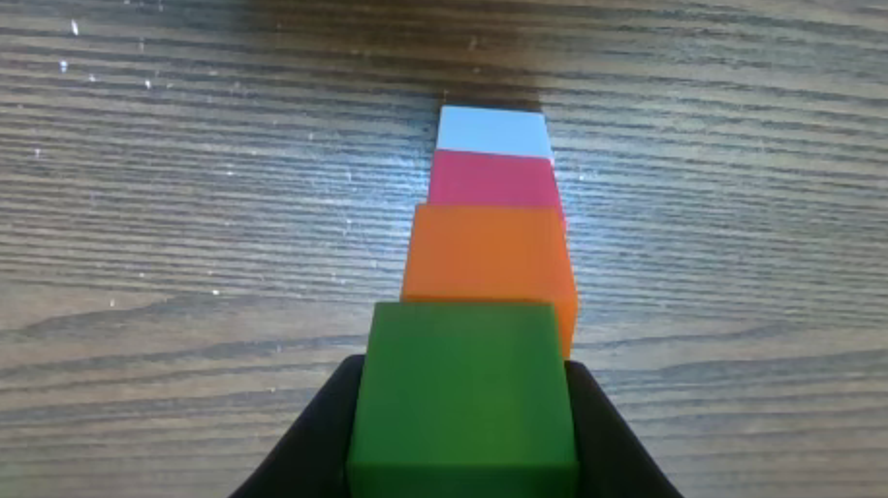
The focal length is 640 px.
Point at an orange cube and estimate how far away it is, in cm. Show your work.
Pixel: (489, 250)
Opposite edges: (410, 254), (574, 284)
Span in the image = sqrt((574 - 410)**2 + (284 - 254)**2) = 167 px
Real span ~ 2.6 cm
Depth = focal length * real span / span in the image = 640 * 2.6 / 167 = 10.0 cm
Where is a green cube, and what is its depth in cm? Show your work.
Pixel: (464, 462)
Opposite edges: (355, 420), (570, 420)
Span in the image = 570 - 355 = 215 px
Real span ~ 2.5 cm
Depth = focal length * real span / span in the image = 640 * 2.5 / 215 = 7.4 cm
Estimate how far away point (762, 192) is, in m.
0.17
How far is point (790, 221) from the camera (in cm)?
17.4
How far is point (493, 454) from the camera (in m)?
0.07
